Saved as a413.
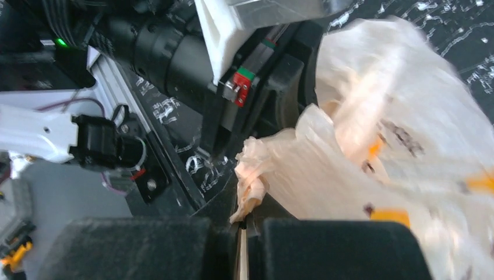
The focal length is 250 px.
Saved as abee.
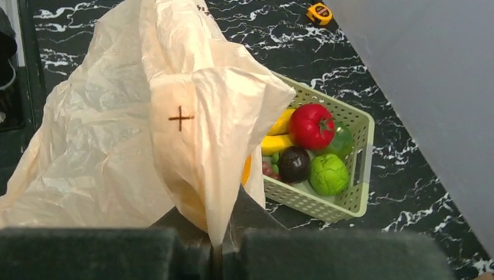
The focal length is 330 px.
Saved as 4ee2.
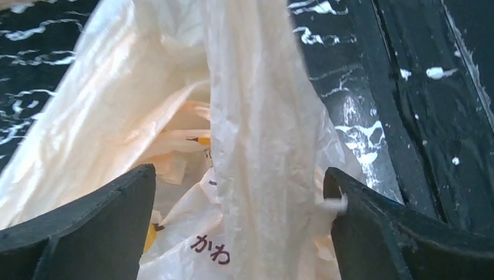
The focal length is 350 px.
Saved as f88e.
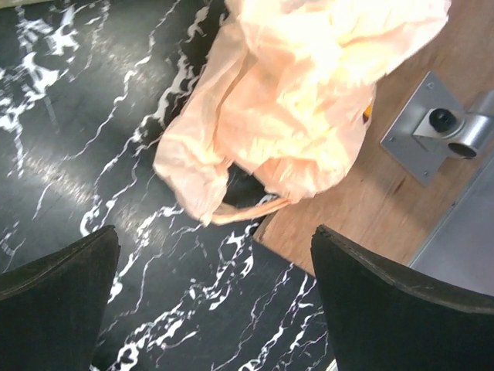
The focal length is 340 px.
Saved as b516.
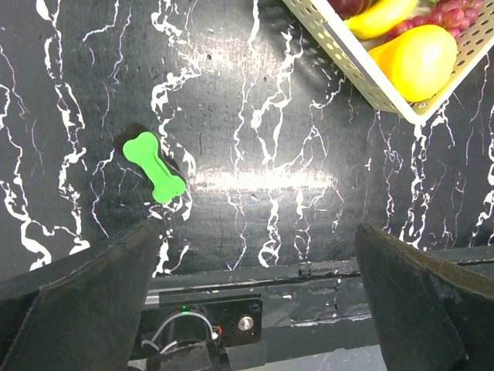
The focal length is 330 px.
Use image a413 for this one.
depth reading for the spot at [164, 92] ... 0.165 m
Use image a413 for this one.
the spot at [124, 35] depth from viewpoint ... 0.149 m
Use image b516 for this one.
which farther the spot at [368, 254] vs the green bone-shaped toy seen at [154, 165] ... the green bone-shaped toy seen at [154, 165]
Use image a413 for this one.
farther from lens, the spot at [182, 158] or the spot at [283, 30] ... the spot at [182, 158]
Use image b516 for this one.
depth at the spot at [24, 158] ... 0.334 m
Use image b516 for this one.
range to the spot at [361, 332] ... 0.489 m
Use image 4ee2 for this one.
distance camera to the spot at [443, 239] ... 0.074 m
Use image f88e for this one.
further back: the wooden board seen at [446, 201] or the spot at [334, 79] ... the wooden board seen at [446, 201]
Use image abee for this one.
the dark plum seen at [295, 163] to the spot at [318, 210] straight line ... 0.082 m
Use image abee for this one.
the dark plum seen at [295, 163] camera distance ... 0.564 m
